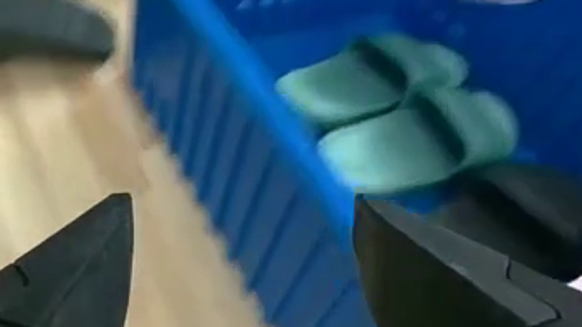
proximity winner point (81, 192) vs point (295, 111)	point (81, 192)
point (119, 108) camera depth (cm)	55.5
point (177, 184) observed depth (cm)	51.5
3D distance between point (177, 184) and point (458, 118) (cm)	29.2
